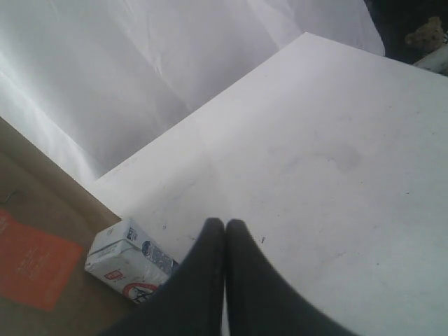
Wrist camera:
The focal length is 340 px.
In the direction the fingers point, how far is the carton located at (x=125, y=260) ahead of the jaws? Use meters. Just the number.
0.153
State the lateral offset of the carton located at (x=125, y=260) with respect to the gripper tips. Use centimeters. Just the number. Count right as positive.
-8.4
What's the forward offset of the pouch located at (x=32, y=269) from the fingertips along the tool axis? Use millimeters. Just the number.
141
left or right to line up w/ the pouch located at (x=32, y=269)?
left
